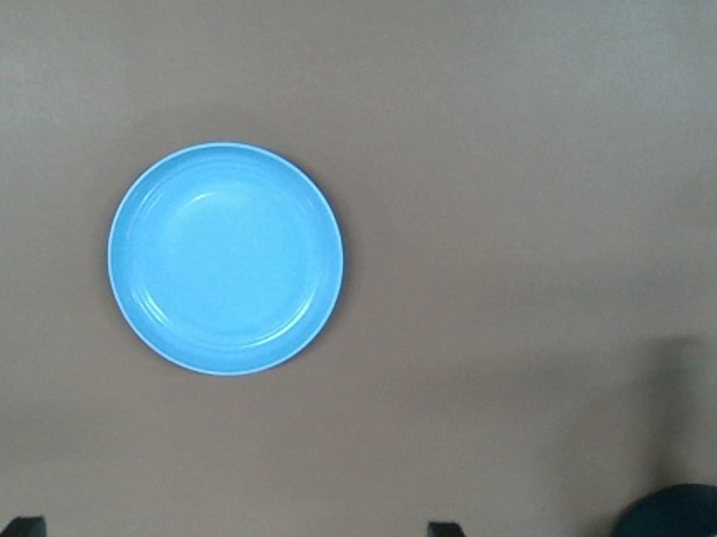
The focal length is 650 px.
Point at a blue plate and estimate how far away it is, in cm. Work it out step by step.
Position in the image: (223, 246)
Opposite edges: (108, 259), (341, 259)
Size in pixels = 341 - 108 = 233 px
Actual size: about 19.7 cm
Distance = focal length * actual size / size in pixels = 650 * 19.7 / 233 = 55.0 cm
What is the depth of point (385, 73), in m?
0.525
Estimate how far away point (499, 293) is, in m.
0.564
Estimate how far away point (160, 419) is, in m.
0.596
